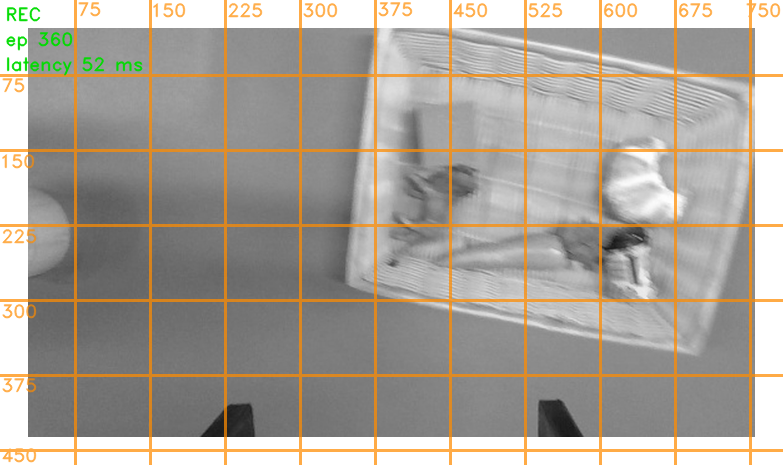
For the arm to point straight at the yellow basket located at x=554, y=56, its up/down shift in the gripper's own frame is 8 inches up.
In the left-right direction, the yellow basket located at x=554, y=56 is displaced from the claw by 5 inches to the right.
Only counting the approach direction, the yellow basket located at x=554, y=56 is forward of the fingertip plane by 13 inches.
